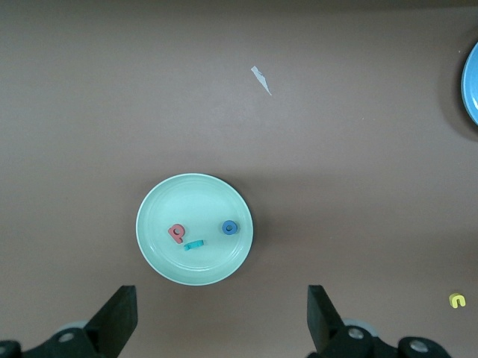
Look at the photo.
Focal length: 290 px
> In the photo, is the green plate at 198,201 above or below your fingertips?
Above.
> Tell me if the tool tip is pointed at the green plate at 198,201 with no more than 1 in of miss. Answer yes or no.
No.
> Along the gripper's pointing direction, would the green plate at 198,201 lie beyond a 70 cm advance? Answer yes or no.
No.
